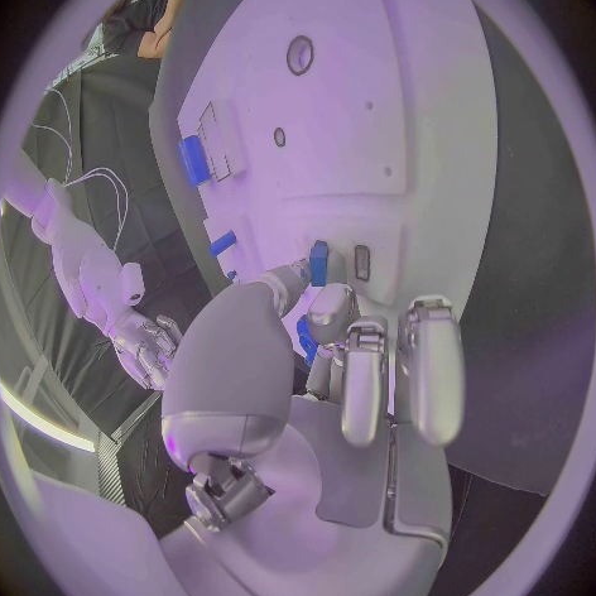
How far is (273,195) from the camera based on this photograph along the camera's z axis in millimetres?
150

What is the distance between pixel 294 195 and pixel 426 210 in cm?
9.5

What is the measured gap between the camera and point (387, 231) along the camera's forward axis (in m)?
0.094

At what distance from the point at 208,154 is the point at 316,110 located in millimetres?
159

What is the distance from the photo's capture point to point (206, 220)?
273mm

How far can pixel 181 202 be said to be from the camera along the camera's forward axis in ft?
1.282

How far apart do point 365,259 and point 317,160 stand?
0.064 m

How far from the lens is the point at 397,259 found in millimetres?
97

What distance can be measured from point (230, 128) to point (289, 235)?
0.358ft

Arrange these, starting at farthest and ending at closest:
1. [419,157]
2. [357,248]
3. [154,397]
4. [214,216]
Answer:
[154,397]
[214,216]
[357,248]
[419,157]

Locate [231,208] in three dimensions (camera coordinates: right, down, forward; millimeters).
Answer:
(-93, -100, 216)

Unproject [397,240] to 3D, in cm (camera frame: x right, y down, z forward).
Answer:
(6.1, -2.8, 9.2)

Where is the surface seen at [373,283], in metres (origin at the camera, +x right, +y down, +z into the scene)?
(0.056, -0.009, 0.119)

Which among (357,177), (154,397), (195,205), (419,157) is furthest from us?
(154,397)

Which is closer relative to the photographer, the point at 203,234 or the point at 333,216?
the point at 333,216

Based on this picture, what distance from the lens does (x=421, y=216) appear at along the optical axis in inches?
3.14

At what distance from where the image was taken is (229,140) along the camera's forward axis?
0.135m

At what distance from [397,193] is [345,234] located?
0.044m

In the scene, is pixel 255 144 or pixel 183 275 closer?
pixel 255 144

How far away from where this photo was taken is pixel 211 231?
0.278 meters

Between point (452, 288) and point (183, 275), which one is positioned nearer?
point (452, 288)

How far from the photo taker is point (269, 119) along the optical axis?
10.5 cm
